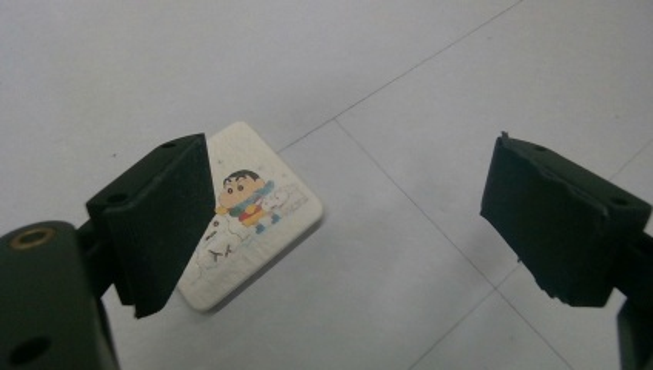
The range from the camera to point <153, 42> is 174 mm.
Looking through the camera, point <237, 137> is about 140 mm away.
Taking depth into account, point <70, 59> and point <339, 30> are 139 mm apart.
